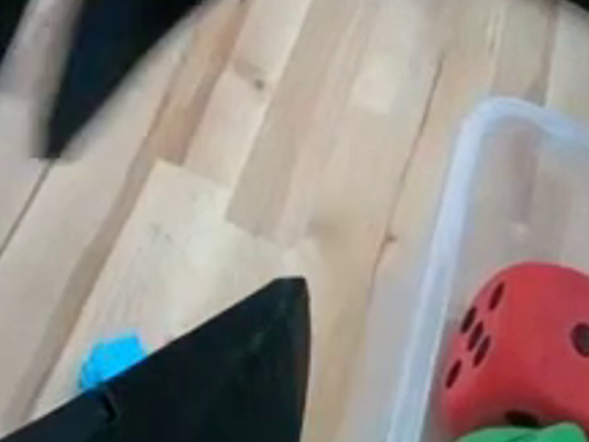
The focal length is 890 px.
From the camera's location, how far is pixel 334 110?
54.1 centimetres

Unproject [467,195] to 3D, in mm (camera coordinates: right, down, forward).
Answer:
(72, -11, 361)

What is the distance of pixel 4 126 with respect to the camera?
18.54 inches

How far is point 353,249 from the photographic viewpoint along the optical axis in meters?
0.501

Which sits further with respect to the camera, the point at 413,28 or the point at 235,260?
the point at 413,28

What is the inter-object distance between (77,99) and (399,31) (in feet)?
1.251

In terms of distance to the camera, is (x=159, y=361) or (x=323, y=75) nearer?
(x=159, y=361)

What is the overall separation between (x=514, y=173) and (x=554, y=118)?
0.139ft

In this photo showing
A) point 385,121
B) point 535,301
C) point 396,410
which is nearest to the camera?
point 396,410

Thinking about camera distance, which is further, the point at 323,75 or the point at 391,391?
the point at 323,75

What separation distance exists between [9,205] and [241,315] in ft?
1.246

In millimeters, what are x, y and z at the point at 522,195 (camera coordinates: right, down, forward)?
(121, -13, 458)

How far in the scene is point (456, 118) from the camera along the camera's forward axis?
1.870 feet

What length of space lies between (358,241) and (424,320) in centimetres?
18.0

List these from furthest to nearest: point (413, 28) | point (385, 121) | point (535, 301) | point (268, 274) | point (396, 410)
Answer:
point (413, 28) > point (385, 121) > point (268, 274) > point (535, 301) > point (396, 410)

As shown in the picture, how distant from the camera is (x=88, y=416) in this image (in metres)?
0.075

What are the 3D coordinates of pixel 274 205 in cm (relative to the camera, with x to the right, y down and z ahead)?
(-0.9, -0.9, 49.9)

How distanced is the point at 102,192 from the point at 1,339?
0.285 feet

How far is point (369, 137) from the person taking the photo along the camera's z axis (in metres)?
0.540

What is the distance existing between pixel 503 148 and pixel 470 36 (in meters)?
0.214

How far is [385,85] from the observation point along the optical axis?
1.842 feet

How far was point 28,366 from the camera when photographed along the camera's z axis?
16.70 inches

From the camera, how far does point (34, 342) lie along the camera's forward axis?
0.428m
